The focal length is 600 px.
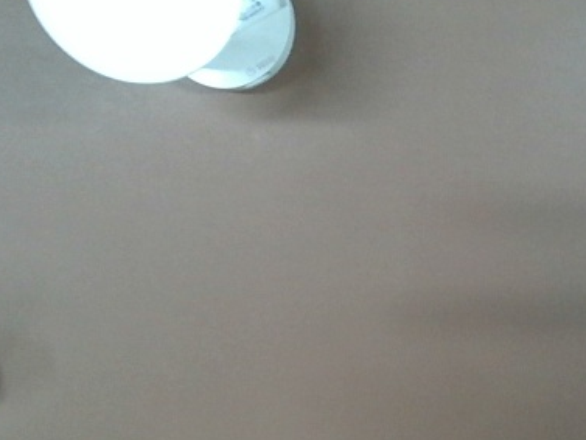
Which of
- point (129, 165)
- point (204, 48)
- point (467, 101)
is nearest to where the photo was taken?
point (204, 48)

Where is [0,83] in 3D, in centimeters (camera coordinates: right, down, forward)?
(-26.9, -12.5, 60.5)

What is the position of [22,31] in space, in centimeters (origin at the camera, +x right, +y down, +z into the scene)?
(-24.4, -16.9, 59.6)

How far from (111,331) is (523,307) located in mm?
422

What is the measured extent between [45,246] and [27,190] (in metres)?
0.056

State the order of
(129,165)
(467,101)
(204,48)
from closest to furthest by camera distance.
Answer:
(204,48) → (467,101) → (129,165)

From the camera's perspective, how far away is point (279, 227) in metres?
0.597

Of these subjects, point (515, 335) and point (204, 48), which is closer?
point (204, 48)

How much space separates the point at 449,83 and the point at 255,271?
259 mm

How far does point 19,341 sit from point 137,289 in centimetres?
14.0

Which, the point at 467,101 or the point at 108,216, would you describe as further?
the point at 108,216

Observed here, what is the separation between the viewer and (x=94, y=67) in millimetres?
366

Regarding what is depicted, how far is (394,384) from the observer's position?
60.9 centimetres

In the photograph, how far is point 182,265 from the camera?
613 millimetres

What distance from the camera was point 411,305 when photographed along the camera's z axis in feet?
1.953

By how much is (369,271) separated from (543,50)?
26.2 cm

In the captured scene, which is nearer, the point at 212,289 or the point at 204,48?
the point at 204,48

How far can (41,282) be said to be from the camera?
0.632 m

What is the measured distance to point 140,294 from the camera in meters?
0.623

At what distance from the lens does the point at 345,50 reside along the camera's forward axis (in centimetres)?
56.7

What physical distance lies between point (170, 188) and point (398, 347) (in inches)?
10.86

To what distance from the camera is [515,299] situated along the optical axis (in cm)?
58.3

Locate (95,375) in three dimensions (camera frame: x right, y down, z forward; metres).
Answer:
(-0.206, 0.164, 0.643)
